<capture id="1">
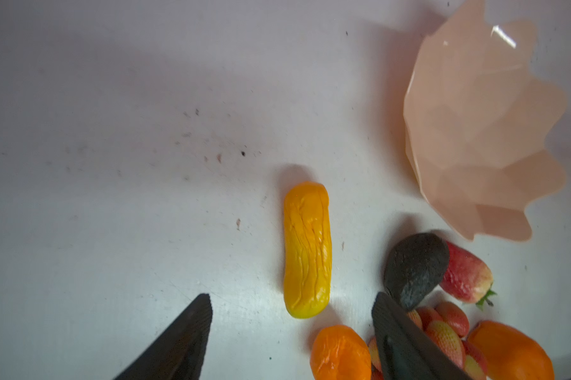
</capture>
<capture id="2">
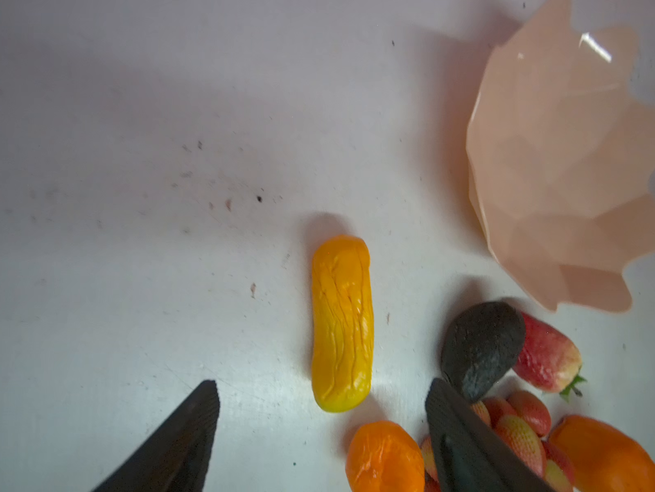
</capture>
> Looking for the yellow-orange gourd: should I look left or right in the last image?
right
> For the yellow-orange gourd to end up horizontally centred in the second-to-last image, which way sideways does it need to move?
left
